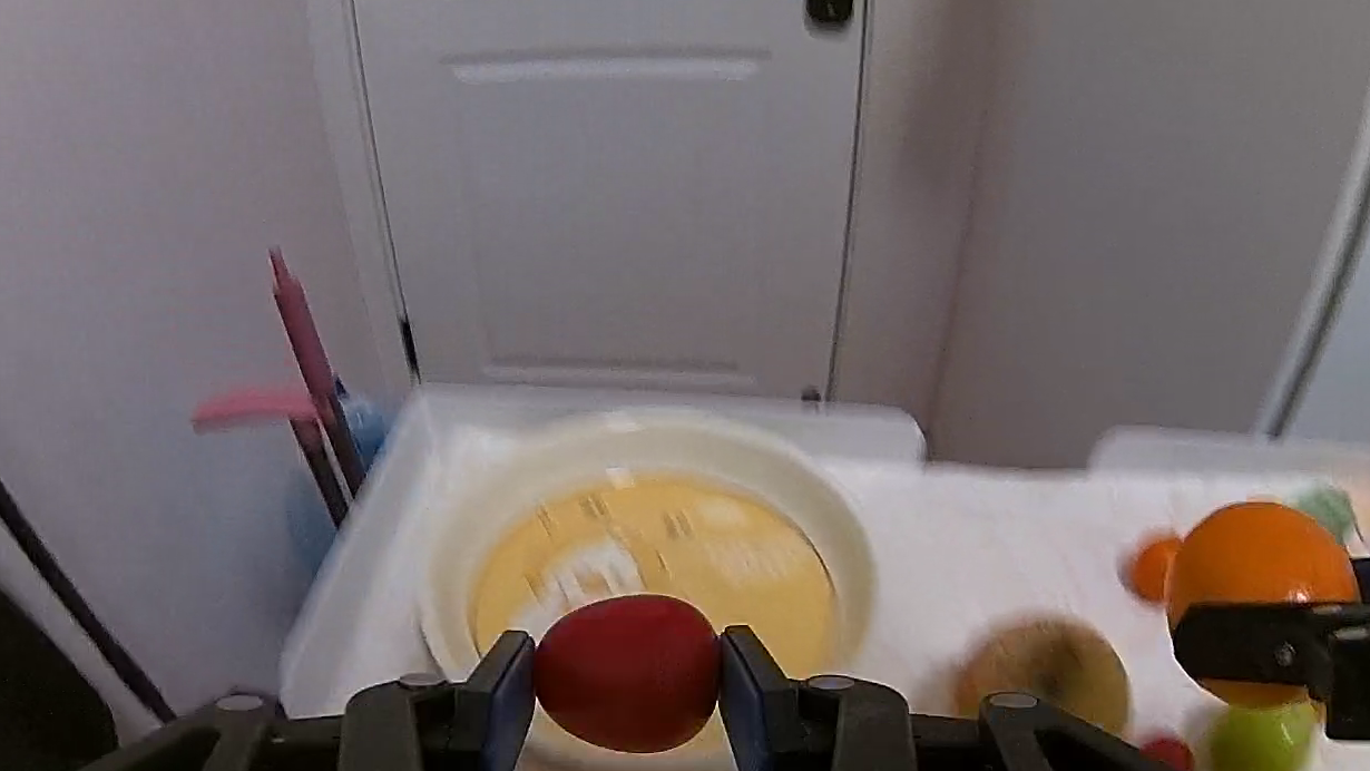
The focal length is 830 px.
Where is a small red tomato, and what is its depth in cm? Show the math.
Position in the image: (625, 672)
Opposite edges: (627, 596), (627, 751)
Size in the image = 751 − 596 = 155 px
Real size ≈ 2.8 cm
Depth = focal length × real size / size in the image = 830 × 2.8 / 155 = 15.0 cm
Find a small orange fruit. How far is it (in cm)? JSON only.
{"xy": [1255, 552], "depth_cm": 15.9}
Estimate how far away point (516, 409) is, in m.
0.435
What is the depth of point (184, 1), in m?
0.761
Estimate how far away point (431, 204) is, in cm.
127.6
